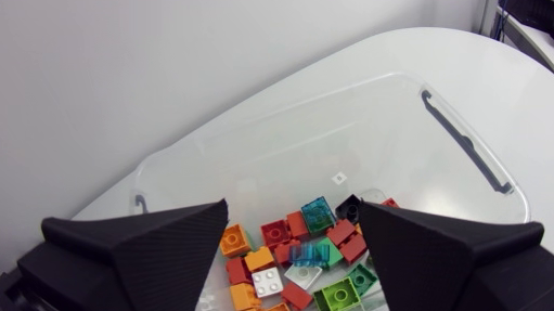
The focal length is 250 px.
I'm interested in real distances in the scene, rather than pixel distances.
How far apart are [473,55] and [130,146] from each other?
862 millimetres

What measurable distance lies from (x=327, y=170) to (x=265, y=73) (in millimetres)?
331

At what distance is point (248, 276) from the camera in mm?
265

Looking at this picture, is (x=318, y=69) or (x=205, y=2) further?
(x=318, y=69)

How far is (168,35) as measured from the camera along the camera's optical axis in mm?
350

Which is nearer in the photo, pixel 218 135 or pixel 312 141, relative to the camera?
pixel 218 135

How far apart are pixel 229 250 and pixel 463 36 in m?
0.833

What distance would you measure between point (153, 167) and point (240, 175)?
81 millimetres

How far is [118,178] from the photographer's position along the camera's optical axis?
451 mm

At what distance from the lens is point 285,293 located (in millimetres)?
240

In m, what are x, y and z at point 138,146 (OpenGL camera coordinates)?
(-0.280, 0.014, -0.440)

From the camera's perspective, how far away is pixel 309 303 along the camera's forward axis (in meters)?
0.249

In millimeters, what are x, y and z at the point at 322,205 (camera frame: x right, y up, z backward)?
(54, -60, -286)

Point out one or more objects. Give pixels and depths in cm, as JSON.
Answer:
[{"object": "pale blue brick", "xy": [308, 253], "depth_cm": 26.3}, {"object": "bricks", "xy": [280, 281], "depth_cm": 26.0}]

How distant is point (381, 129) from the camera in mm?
235

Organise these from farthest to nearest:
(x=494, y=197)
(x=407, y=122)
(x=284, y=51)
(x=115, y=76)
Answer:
(x=284, y=51), (x=115, y=76), (x=407, y=122), (x=494, y=197)

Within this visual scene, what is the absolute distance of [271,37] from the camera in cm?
46.1

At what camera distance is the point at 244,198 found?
9.85 inches
